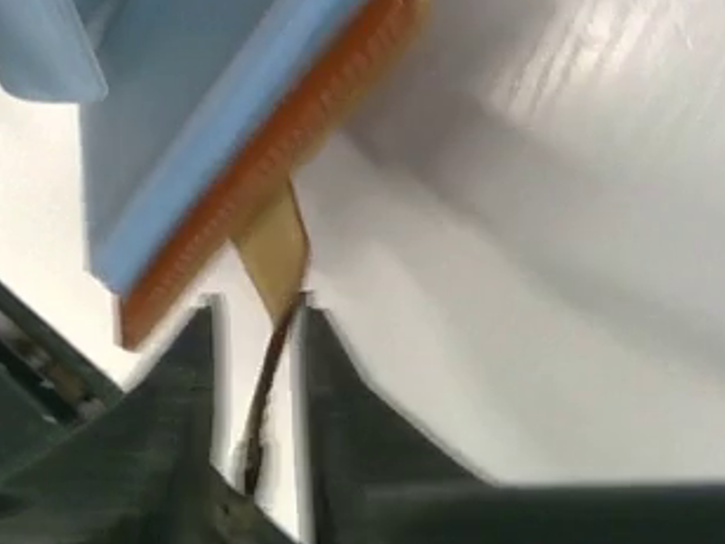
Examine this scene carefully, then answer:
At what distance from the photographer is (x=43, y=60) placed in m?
0.179

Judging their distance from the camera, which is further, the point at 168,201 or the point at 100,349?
the point at 100,349

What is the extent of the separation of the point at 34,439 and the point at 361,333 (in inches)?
5.95

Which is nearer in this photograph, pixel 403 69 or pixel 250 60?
pixel 250 60

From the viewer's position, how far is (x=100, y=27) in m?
0.193

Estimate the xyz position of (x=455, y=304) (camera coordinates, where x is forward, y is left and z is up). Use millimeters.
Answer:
(198, -19, -7)

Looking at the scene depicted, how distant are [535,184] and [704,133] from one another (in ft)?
0.106

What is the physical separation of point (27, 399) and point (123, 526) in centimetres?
25.5

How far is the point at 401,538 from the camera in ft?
0.119

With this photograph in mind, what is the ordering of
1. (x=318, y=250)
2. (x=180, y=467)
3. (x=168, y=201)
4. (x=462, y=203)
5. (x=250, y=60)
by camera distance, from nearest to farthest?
(x=180, y=467), (x=250, y=60), (x=168, y=201), (x=462, y=203), (x=318, y=250)

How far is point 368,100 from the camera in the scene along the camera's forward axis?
19.0 cm

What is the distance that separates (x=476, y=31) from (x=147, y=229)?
0.072 metres

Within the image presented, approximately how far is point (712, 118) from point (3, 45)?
0.440ft

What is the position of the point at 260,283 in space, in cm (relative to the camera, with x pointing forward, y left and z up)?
(16.0, 1.8, -0.2)

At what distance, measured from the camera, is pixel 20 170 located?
10.26 inches

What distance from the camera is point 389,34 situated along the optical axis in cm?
13.9

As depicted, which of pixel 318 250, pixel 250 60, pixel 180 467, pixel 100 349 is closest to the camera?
pixel 180 467

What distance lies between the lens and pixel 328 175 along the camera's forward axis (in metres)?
0.203

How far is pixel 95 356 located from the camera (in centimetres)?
27.2

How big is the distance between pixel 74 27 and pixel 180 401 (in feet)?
0.334

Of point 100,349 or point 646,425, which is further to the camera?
point 100,349

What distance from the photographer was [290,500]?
24.9 cm

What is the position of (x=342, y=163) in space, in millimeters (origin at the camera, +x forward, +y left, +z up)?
(200, 5, 24)
